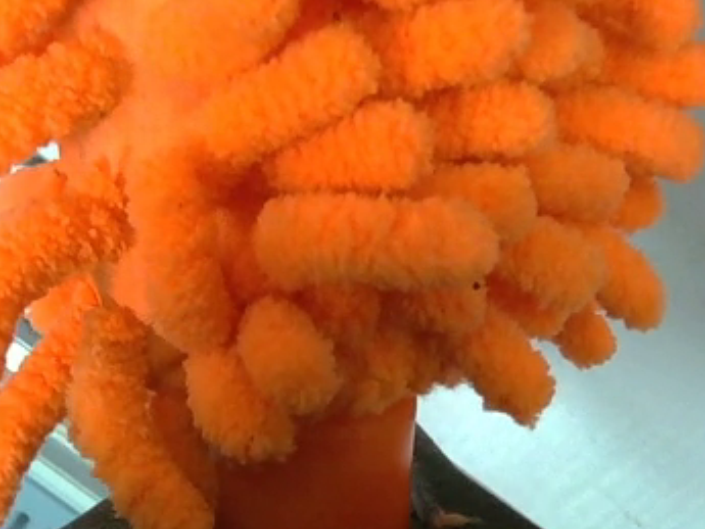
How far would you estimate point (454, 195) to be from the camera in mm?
77

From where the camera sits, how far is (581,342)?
0.327 ft

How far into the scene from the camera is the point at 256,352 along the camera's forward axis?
0.074 meters

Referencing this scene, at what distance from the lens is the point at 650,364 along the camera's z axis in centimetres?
22.1

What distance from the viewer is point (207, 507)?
0.266ft

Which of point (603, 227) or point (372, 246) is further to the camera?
point (603, 227)

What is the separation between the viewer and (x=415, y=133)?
7.2cm

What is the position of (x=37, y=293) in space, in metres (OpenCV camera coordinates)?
(-0.031, 0.003, 0.079)

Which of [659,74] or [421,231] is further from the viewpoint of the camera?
[659,74]

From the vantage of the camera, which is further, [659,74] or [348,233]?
[659,74]

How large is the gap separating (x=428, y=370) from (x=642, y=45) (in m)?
0.043

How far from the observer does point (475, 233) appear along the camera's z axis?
0.232 feet

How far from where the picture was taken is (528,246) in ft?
0.271

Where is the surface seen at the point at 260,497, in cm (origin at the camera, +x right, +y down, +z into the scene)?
(-1.0, 2.5, 8.4)

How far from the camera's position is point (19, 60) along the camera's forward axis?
75 mm

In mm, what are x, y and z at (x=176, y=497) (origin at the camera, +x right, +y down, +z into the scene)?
(-17, 23, 78)

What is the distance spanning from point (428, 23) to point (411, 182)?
0.014 metres

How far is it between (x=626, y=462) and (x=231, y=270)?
18.6 centimetres
